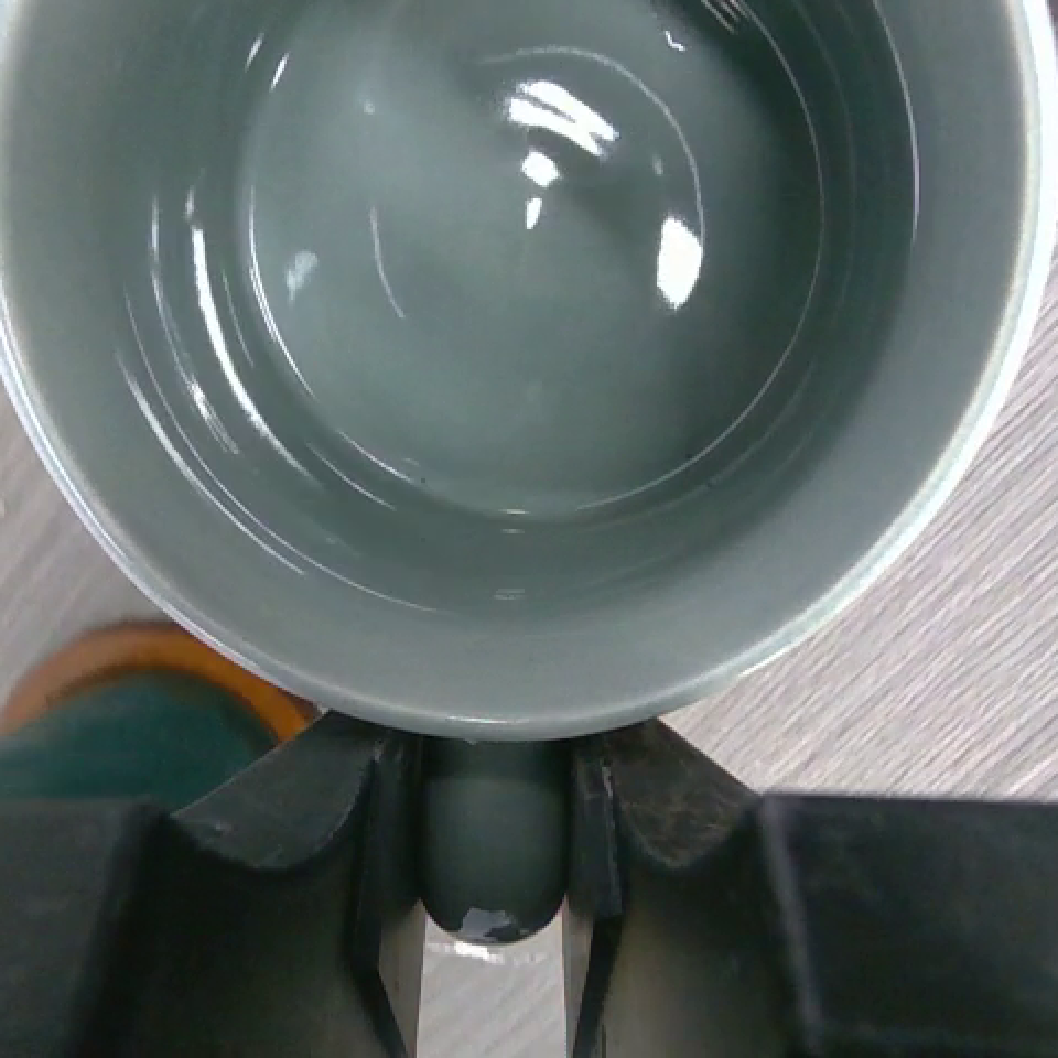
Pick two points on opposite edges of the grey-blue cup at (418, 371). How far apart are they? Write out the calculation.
Real span ≈ 8.6 cm
Opposite edges: (3, 371), (1012, 371)
Span in pixels = 1012 - 3 = 1009 px
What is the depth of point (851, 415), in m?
0.092
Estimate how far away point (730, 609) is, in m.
0.089
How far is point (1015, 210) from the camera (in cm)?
7.4
